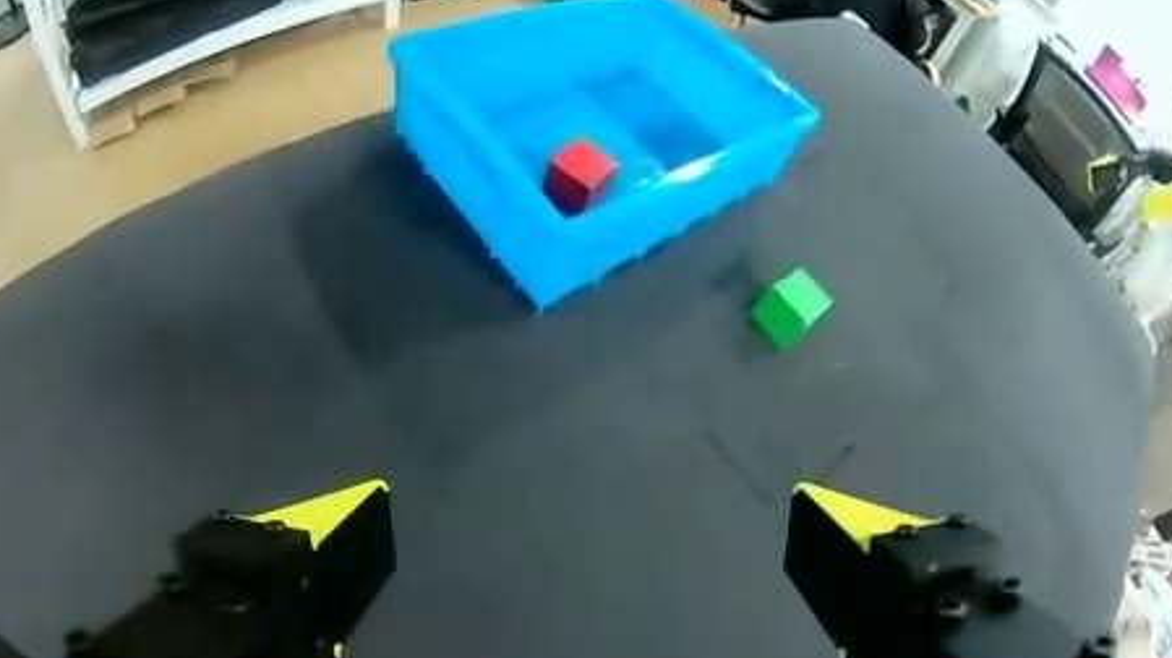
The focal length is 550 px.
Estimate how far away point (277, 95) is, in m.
1.307
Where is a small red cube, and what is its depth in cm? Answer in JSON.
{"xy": [578, 173], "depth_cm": 29.5}
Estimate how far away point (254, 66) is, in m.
1.353
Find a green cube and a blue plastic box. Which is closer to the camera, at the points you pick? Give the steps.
Green cube: pixel (786, 312), depth ≈ 28.9 cm
Blue plastic box: pixel (625, 71), depth ≈ 41.7 cm
Depths: 28.9 < 41.7
Answer: green cube
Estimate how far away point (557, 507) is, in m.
0.226
